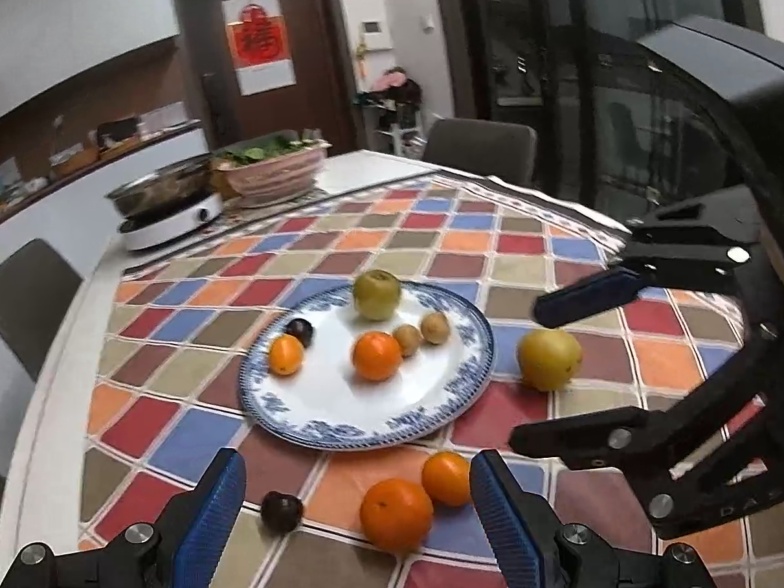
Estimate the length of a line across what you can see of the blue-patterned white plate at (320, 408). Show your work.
Actual size ≈ 21.1 cm
Opposite edges: (240, 374), (493, 359)
Apparent size = √((493 - 240)² + (374 - 359)²) = 253 px
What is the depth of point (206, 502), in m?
0.085
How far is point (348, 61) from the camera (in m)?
1.916
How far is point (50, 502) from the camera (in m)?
0.258
